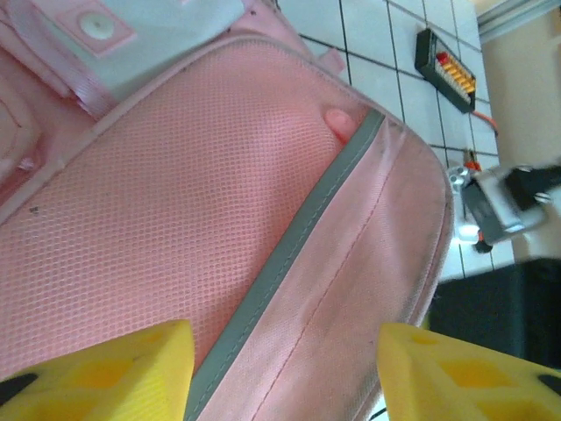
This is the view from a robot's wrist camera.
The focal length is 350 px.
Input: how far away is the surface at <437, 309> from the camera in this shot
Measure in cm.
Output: 14.2 cm
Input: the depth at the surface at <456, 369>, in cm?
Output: 6.8 cm
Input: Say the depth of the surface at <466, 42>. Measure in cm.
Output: 61.4 cm
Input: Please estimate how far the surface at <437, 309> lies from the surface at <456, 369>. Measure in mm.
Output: 81 mm
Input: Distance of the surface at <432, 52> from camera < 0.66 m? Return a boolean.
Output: True
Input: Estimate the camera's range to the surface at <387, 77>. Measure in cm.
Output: 44.7 cm
